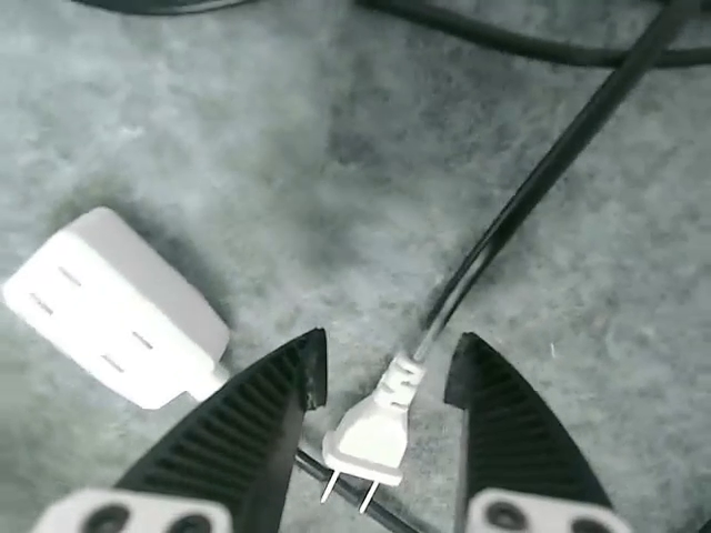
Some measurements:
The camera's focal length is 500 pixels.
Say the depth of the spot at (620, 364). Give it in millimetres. approximately 146 mm
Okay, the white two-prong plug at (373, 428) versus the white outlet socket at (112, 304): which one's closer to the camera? the white outlet socket
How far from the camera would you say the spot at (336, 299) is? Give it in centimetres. approximately 14.8 cm
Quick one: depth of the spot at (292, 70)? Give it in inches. approximately 4.8 in
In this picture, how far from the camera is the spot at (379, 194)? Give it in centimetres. approximately 13.3 cm
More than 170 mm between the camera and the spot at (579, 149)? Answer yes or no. no
